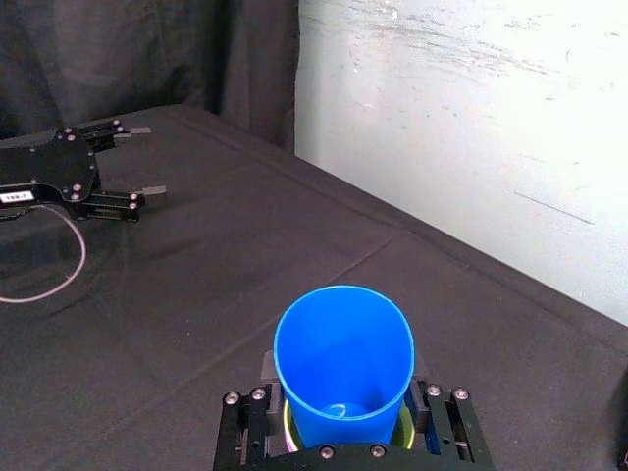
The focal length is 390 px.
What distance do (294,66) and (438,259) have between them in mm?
539

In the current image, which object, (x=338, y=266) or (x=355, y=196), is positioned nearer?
(x=338, y=266)

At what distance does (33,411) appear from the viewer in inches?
10.89

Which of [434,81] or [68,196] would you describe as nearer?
[68,196]

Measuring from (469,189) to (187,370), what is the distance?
0.59 m

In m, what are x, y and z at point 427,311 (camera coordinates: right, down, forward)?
(0.104, 0.066, 0.367)

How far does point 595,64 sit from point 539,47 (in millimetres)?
76

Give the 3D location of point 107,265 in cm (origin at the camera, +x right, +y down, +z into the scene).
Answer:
(-22.1, 2.5, 40.3)

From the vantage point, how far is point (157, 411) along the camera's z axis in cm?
28.1

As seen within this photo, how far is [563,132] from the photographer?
557 millimetres

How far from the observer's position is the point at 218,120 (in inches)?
28.70

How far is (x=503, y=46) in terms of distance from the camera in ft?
1.88

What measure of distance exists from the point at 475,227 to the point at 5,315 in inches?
27.63

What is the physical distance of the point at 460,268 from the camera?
1.367 ft

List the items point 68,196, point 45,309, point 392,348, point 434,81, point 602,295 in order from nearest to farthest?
point 392,348 → point 68,196 → point 45,309 → point 602,295 → point 434,81

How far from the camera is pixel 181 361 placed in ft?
1.03

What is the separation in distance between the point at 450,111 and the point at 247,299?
0.51m

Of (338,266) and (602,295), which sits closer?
(338,266)

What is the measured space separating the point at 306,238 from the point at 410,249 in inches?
4.70

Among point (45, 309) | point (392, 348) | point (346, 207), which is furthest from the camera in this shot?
point (346, 207)

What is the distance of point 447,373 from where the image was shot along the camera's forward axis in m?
0.32

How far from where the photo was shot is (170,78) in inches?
29.04

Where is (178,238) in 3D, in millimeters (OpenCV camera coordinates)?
(-160, -3, 442)
